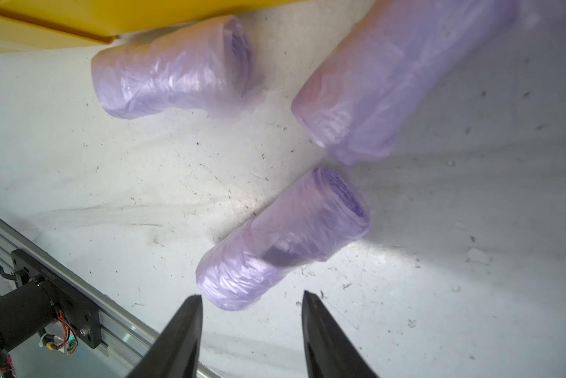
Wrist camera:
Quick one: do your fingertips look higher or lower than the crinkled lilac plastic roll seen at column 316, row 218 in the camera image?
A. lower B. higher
A. lower
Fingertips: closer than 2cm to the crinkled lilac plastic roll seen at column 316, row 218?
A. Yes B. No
B. No
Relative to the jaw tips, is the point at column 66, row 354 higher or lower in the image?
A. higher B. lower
B. lower
